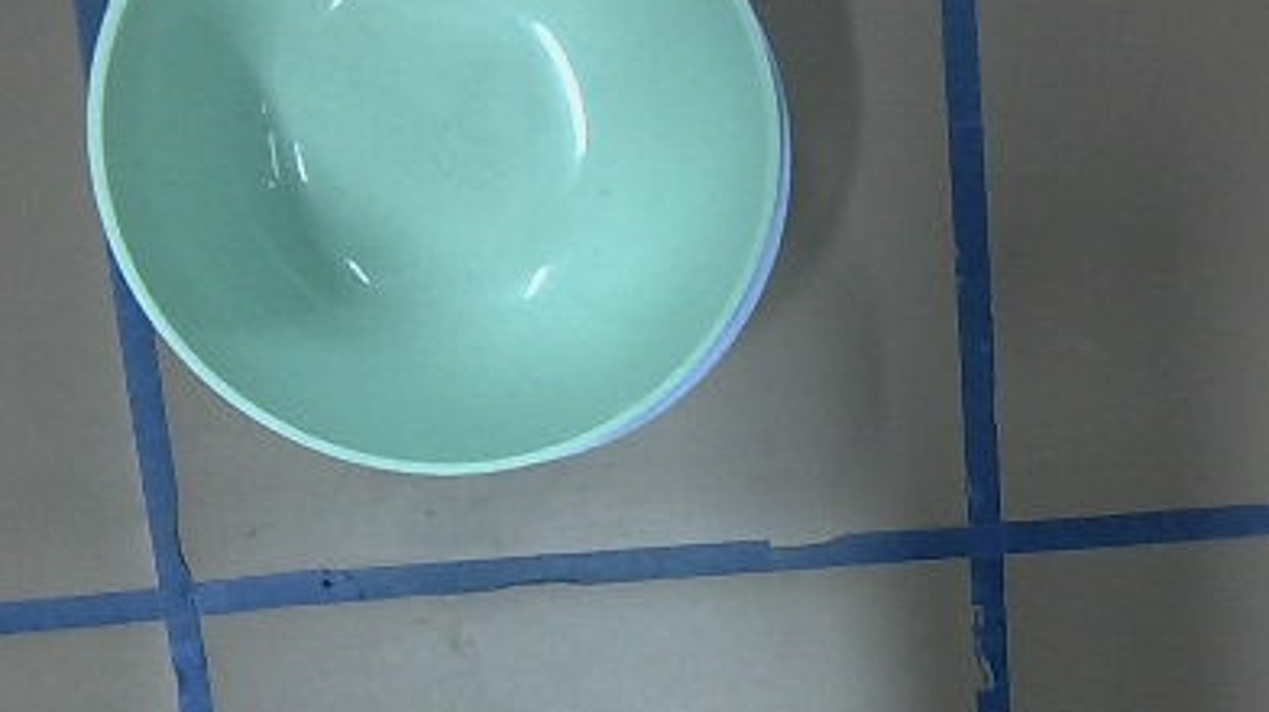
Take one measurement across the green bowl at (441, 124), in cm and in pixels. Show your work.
True span ≈ 15.8 cm
Opposite edges: (89, 134), (785, 134)
Apparent span = 785 - 89 = 696 px
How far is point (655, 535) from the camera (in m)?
0.451
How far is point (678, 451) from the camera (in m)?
0.447
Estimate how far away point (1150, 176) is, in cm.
43.2
